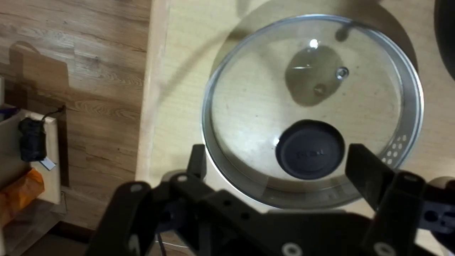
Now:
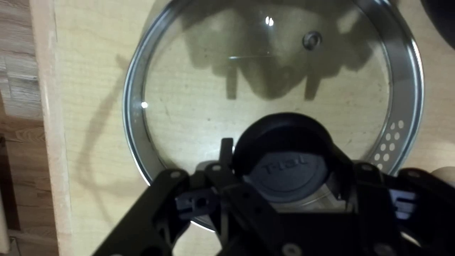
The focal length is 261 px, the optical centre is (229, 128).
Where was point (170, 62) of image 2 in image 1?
[237, 72]
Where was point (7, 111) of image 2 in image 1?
[70, 83]
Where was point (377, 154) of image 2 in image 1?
[384, 158]
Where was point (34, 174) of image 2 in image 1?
[86, 140]
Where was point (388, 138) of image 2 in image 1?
[393, 147]
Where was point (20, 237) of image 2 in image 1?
[68, 192]
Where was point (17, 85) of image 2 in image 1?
[81, 62]
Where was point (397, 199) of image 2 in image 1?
on the gripper
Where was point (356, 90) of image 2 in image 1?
[373, 107]
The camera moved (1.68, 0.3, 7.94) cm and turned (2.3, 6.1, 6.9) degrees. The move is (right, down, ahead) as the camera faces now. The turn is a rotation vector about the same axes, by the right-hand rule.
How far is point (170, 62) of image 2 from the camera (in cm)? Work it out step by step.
Same point in image 1: (237, 72)
Lens distortion: small
With the camera's turn undone = (237, 72) rotated by (-2.3, -6.1, -6.9) degrees = (203, 84)
Shift in x = 203 - 170 = 33 px
Pixels from centre = 203 - 229 = -26 px
Depth = (focal length × move right - pixels from centre × move ahead) / shift = (261 × 1.68 - (-26) × 7.94) / 33 = (438.48 - (-206.44)) / 33 = 644.92 / 33 = 19.5 cm
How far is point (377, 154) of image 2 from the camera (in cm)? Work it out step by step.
Same point in image 1: (384, 158)
Lens distortion: small
With the camera's turn undone = (384, 158) rotated by (-2.3, -6.1, -6.9) degrees = (352, 150)
Shift in x = 352 - 377 = -25 px
Pixels from centre = 352 - 229 = 123 px
Depth = (focal length × move right - pixels from centre × move ahead) / shift = (261 × 1.68 - 123 × 7.94) / (-25) = (438.48 - 976.62) / (-25) = -538.14 / (-25) = 21.5 cm
